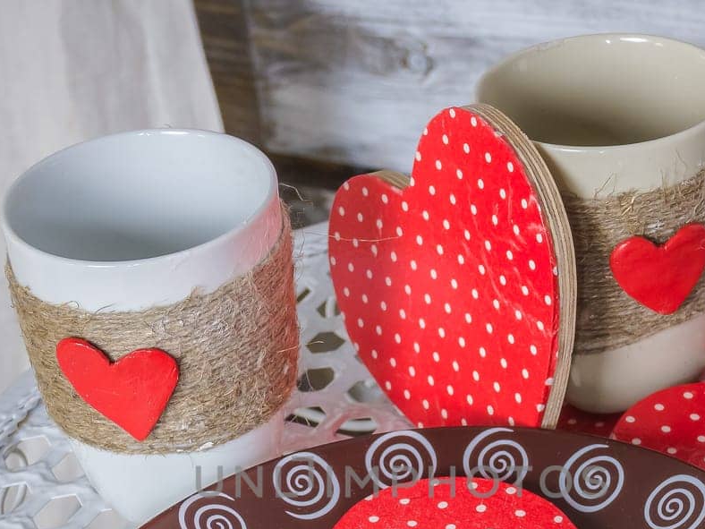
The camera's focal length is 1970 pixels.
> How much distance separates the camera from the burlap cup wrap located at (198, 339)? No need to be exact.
58 cm
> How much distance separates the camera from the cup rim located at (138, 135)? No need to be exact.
62 cm
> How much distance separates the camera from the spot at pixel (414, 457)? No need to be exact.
62 cm
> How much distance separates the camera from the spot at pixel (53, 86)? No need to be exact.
80 cm
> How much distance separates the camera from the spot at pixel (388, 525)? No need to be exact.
59 cm
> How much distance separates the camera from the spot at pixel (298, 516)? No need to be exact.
61 cm
